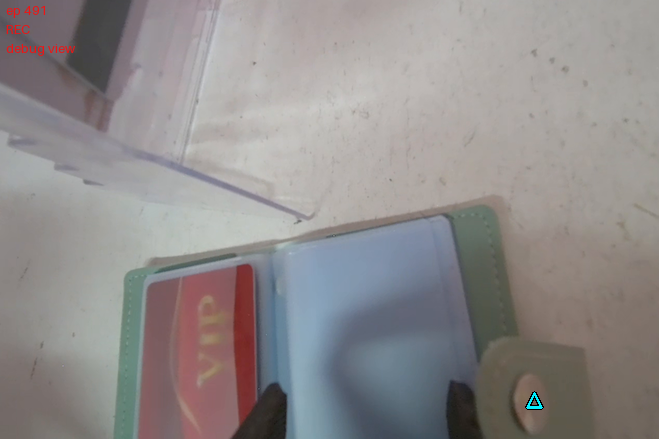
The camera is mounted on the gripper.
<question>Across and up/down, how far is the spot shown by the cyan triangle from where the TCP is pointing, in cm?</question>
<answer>3.6 centimetres to the right, 2.3 centimetres up</answer>
